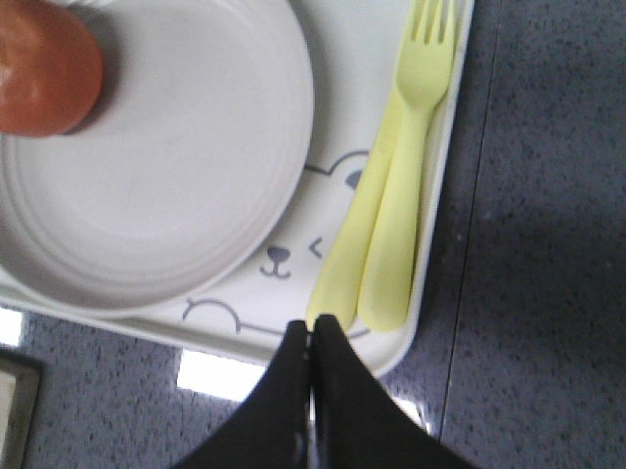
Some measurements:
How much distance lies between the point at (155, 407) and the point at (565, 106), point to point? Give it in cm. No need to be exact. About 24 centimeters
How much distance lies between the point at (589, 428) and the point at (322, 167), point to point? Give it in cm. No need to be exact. About 16 centimeters
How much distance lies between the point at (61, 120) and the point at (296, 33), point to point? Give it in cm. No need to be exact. About 12 centimeters
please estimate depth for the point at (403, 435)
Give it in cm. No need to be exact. About 7 centimeters
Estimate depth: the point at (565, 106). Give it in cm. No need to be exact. About 21 centimeters
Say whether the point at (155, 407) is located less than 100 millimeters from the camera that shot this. No
